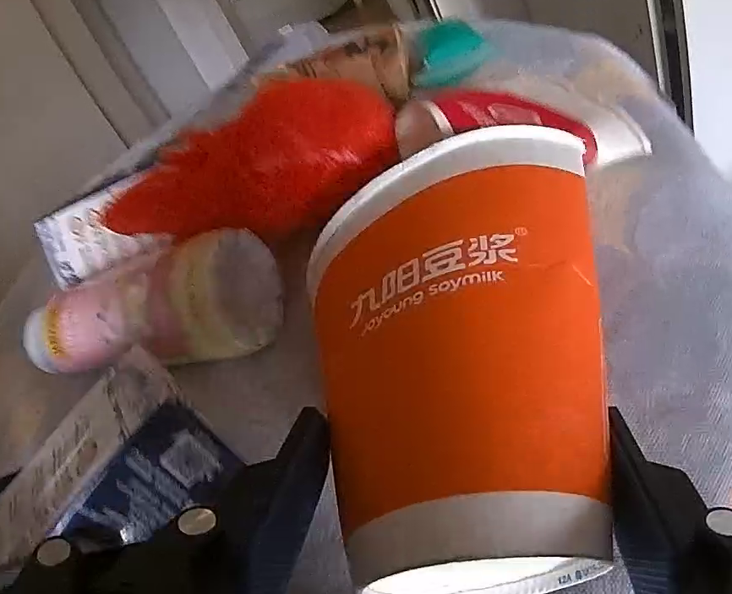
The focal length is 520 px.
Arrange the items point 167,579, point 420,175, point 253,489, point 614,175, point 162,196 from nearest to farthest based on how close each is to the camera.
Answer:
point 167,579, point 253,489, point 420,175, point 614,175, point 162,196

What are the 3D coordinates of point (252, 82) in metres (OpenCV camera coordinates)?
(-0.077, -0.135, 0.309)

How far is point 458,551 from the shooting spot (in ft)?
0.273

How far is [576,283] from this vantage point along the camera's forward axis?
107 mm

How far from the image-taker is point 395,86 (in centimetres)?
26.9

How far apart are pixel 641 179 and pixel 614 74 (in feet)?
0.285

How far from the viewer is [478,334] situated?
9.9 centimetres

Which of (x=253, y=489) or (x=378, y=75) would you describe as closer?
(x=253, y=489)

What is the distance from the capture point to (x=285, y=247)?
246 mm

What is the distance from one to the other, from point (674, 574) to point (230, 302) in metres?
0.170

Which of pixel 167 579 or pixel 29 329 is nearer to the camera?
pixel 167 579

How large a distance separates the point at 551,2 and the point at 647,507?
3.205 ft

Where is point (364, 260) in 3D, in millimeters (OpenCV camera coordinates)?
(0, -8, 122)

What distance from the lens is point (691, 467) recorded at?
11.2 cm

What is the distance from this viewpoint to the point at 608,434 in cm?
9.7

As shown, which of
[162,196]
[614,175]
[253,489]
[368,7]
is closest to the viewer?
[253,489]

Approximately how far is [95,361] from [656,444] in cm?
24.7

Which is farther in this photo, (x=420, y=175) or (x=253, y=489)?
(x=420, y=175)

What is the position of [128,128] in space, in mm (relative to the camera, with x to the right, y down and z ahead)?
(-618, -415, 1177)

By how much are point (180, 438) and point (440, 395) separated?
0.282 ft

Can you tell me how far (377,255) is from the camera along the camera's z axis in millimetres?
120

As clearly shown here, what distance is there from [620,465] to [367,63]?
230mm

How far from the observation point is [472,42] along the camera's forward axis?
0.264 meters
